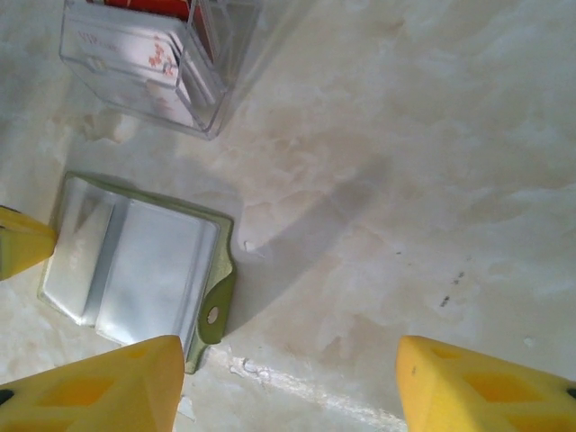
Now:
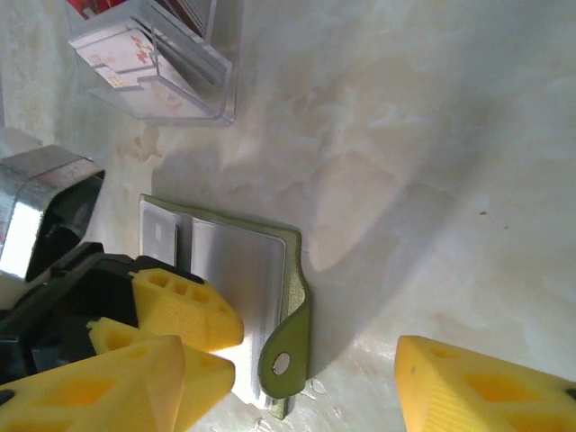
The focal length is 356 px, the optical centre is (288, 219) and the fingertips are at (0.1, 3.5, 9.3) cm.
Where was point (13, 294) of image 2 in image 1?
out of view
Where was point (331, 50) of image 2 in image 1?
[317, 115]
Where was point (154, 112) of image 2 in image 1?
[134, 103]
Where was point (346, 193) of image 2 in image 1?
[306, 220]
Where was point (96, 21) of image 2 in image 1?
[117, 14]
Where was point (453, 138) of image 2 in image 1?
[389, 202]
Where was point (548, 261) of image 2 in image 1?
[430, 288]
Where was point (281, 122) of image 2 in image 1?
[261, 153]
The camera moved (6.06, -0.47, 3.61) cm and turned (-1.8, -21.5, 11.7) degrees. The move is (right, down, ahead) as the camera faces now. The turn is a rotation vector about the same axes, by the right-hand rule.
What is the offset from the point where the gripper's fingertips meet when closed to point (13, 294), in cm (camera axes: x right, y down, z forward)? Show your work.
Same point in image 1: out of view, so can't triangulate
Depth ≈ 16.2 cm
Right of the camera ≈ -12.7 cm
Down from the camera ≈ 3.5 cm
From the fingertips = (right, down, depth) − fingertips = (-12.7, 3.5, 16.2) − (0.1, 3.5, 9.3) = (-12.8, 0.0, 6.9) cm
Is that point where the fingertips would close? no
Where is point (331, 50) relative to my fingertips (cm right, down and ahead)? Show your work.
Same point in image 1: (317, 115)
Lens distortion: small
Corrected for the turn = (317, 115) rotated by (1.8, 21.5, -11.7) degrees = (436, 73)
Parallax in x = 436 − 331 = 105 px
Pixels from centre = 436 − 288 = 148 px
Depth = (focal length × move right − pixels from centre × move ahead) ÷ parallax = (356 × 6.06 − 148 × 3.61) ÷ 105 = (2157.36 − 534.28) ÷ 105 = 1623.08 ÷ 105 = 15.5 cm
Right of the camera = (x − centre x) × depth ÷ focal length = (331 − 288) × 15.5 ÷ 356 = 1.9 cm
Down from the camera = (y − centre y) × depth ÷ focal length = (50 − 219) × 15.5 ÷ 356 = -7.4 cm
From the fingertips = (right, down, depth) − fingertips = (1.9, -7.4, 15.5) − (0.1, 3.5, 9.3) = (1.8, -10.9, 6.2) cm
Is that point where the fingertips would close? no
